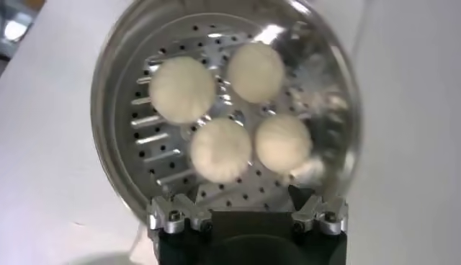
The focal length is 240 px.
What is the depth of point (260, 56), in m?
0.29
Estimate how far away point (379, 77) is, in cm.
48.7
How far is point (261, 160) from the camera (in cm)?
29.7
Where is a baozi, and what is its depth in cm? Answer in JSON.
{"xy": [220, 148], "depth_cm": 26.1}
